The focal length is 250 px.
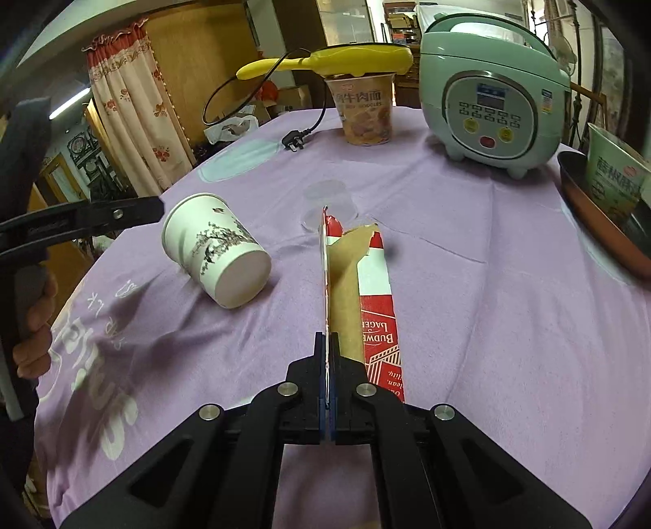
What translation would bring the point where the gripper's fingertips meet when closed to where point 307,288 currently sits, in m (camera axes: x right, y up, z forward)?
(-0.015, 0.028, 0.059)

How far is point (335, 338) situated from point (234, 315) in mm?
111

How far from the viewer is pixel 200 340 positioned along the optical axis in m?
0.174

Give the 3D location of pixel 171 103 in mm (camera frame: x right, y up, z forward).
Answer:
(-1075, 1205, 1165)

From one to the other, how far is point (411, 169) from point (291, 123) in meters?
0.360

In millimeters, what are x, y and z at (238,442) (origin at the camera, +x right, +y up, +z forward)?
(-23, -44, 53)

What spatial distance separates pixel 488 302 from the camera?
0.150 metres

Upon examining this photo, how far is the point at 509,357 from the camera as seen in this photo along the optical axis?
122mm

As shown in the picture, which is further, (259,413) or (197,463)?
(259,413)

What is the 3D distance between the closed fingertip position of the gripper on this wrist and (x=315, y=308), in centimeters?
4.9

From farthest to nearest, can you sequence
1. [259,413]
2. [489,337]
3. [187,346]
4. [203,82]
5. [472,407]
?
[203,82]
[187,346]
[489,337]
[472,407]
[259,413]

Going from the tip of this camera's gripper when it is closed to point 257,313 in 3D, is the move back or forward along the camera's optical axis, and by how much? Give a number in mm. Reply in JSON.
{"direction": "forward", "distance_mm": 53}

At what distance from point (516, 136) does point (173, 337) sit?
390 millimetres

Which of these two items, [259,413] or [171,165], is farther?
[171,165]

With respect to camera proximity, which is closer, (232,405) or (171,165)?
(232,405)

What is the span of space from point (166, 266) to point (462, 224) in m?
0.315

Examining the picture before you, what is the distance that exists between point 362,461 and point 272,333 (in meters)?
0.103

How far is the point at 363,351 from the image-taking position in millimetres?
104

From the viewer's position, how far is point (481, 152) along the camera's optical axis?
0.725ft

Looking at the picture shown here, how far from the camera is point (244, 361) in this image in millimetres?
159

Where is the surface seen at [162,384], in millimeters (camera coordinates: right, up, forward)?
(-130, -85, 154)

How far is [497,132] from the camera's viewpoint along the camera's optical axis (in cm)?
18.8

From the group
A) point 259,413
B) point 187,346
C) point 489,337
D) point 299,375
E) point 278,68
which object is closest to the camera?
point 259,413

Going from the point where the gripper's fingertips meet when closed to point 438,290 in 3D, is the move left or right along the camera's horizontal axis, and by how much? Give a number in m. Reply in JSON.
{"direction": "right", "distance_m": 0.078}

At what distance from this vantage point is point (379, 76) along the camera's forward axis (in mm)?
252

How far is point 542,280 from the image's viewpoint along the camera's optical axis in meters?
0.147

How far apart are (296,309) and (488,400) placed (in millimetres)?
143
